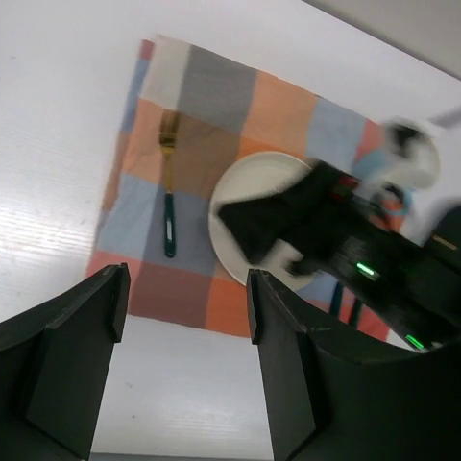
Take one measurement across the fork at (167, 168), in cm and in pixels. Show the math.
Actual size: about 18.9 cm
Edge pixels: (165, 254), (169, 110)
Size in pixels = sqrt((169 - 165)^2 + (254 - 110)^2) = 144 px
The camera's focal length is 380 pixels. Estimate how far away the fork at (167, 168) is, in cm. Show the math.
Depth = focal length * actual size / size in pixels = 380 * 18.9 / 144 = 49.9 cm
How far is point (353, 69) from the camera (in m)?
0.613
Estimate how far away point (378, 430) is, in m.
0.050
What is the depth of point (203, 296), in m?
0.506
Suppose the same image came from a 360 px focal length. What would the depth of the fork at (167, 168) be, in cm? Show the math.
Depth = focal length * actual size / size in pixels = 360 * 18.9 / 144 = 47.2 cm
